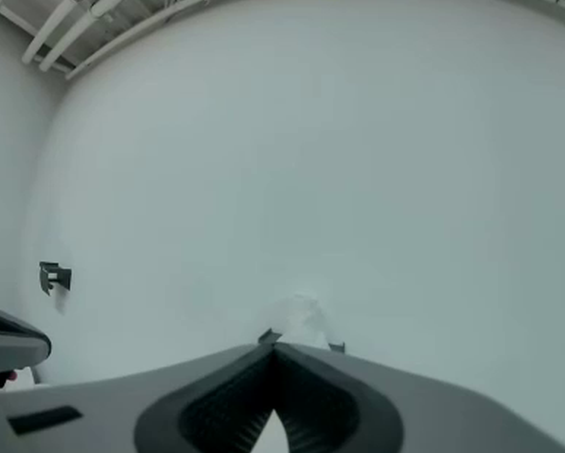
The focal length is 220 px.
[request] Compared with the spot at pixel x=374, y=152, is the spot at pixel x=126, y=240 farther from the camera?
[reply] yes
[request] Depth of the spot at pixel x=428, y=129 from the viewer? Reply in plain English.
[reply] Depth: 45.6 centimetres.
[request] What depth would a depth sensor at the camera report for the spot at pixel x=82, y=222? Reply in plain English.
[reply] I'd say 75.1 centimetres.
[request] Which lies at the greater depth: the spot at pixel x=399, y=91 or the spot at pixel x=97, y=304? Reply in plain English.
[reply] The spot at pixel x=97, y=304 is deeper.
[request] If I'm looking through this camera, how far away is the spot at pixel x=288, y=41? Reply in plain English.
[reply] 62.7 centimetres.
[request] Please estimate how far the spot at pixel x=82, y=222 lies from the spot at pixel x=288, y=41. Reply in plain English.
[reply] 108.1 centimetres or so.
